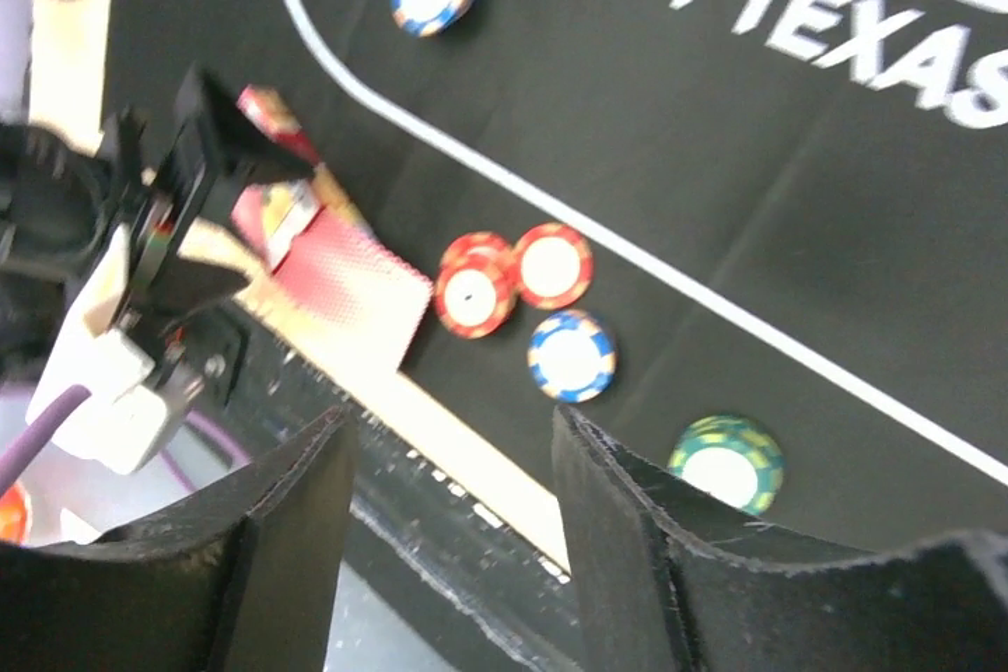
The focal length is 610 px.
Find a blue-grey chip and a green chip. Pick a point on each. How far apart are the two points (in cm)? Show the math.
Blue-grey chip: pixel (573, 354), depth: about 28.0 cm
Green chip: pixel (725, 462), depth: about 25.0 cm
Difference in the image plane: about 7.3 cm
Depth difference = 28.0 - 25.0 = 3.0 cm
Distance = sqrt(difference in the image plane^2 + depth difference^2) = sqrt(7.3^2 + 3.0^2) = 7.9 cm
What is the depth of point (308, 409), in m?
0.41
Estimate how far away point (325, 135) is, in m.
0.35
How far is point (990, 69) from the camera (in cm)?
19.3
